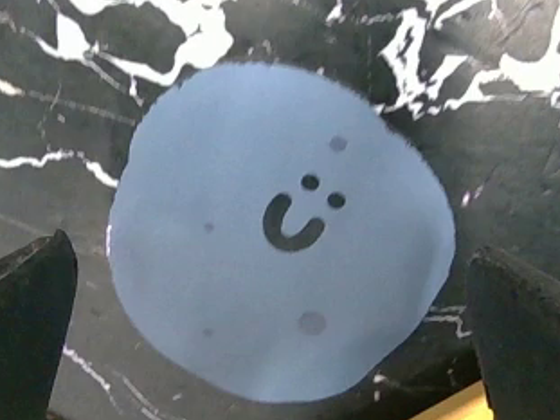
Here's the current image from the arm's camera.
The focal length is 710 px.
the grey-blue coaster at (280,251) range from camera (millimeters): 174
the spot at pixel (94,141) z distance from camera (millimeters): 165
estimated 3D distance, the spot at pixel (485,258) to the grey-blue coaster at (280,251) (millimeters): 55
